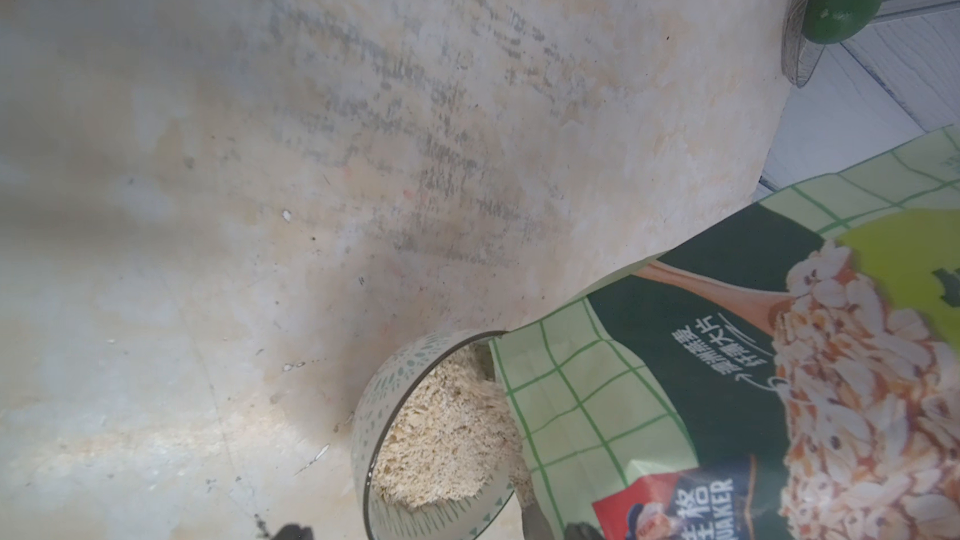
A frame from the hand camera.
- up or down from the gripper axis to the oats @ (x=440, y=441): down
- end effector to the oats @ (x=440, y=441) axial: 0.085 m
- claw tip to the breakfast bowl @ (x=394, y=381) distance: 0.073 m
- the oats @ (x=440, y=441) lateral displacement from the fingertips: right: 0.008 m
